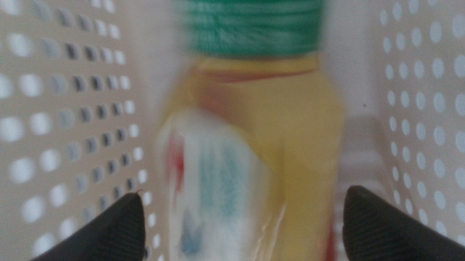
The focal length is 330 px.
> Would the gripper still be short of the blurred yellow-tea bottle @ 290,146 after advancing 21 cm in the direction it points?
no
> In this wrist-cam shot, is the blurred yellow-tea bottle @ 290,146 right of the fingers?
yes
